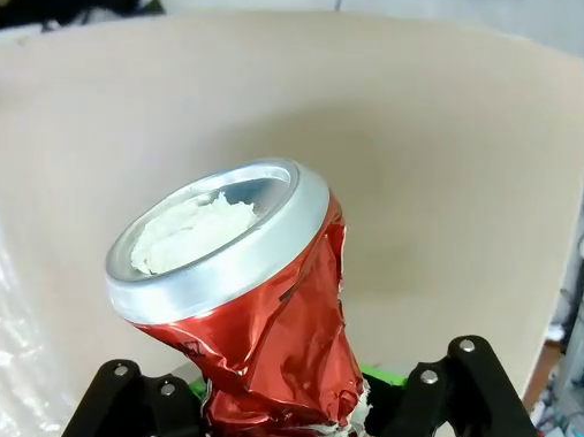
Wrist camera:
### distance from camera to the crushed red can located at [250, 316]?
3.4 in

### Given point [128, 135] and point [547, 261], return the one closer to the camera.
Point [128, 135]

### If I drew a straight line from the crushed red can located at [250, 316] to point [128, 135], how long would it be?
4.2 in

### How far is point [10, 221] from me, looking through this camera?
6.5 in

